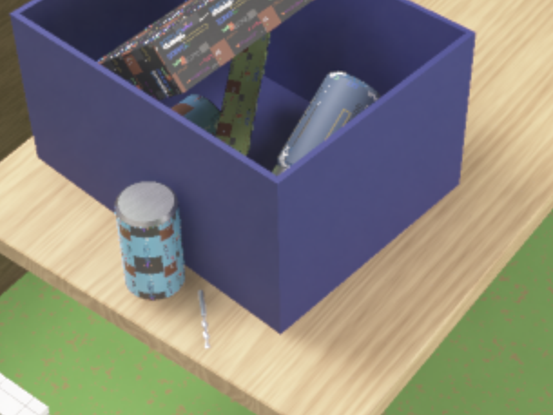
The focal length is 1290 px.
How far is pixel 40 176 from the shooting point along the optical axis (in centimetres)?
152.8

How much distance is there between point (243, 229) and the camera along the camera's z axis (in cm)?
129.2

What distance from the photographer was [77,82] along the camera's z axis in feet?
4.499

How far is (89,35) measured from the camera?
1503 millimetres

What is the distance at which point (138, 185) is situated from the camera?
4.402 feet

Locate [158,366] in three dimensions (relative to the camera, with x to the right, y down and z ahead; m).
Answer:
(-0.193, 0.262, 2.129)

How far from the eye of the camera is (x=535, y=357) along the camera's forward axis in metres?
2.144

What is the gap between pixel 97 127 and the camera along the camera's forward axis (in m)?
1.396

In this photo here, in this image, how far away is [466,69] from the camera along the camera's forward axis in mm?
1381

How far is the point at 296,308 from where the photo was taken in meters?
1.358

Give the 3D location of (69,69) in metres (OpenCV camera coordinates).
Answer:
(-0.221, -0.148, 1.367)

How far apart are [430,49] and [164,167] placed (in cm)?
31.6

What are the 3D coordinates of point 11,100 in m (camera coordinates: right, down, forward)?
(-0.422, -0.170, 2.027)

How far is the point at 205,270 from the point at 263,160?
197mm
